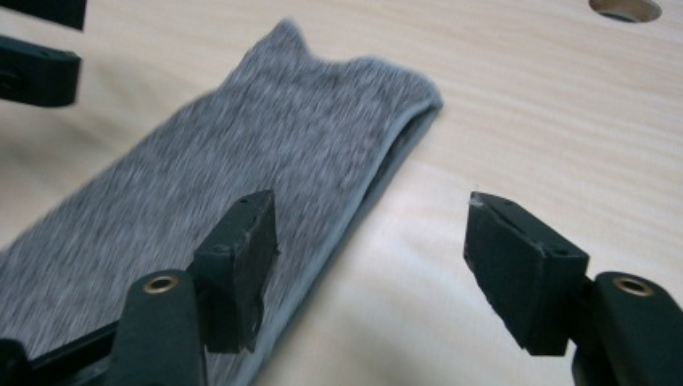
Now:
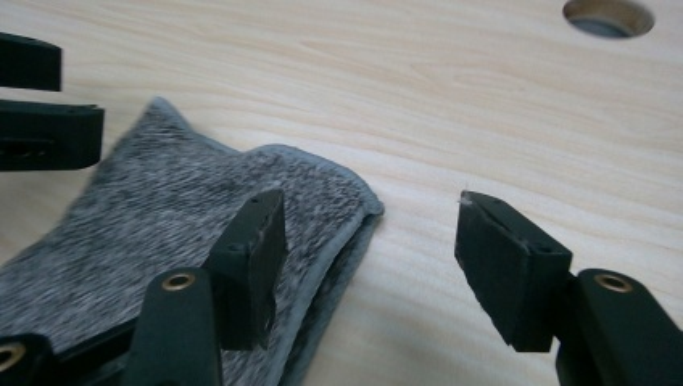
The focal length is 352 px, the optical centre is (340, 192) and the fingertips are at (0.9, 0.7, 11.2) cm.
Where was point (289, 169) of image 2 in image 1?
[378, 71]
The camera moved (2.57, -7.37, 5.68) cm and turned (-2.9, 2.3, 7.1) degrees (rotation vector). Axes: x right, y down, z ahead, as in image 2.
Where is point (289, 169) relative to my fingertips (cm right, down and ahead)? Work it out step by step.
In image 1: (378, 71)
Lens distortion: small
Without the rotation = (378, 71) rotated by (2.9, -2.3, -7.1) degrees = (348, 48)
Shift in y = 48 - 169 = -121 px
Pixels from centre = 48 - 192 = -144 px
Depth = (focal length * move down - pixels from centre * move ahead) / shift = (352 * (-7.37) - (-144) * 5.68) / (-121) = (-2594.24 - (-817.92)) / (-121) = -1776.32 / (-121) = 14.7 cm
Right of the camera = (x - centre x) * depth / focal length = (289 - 340) * 14.7 / 352 = -2.1 cm
Down from the camera = (y - centre y) * depth / focal length = (169 - 192) * 14.7 / 352 = -1.0 cm
Offset = (right, down, depth) - fingertips = (-2.1, -1.0, 14.7) - (0.9, 0.7, 11.2) = (-3.0, -1.7, 3.5) cm
Would closing now pinch that exact spot? no
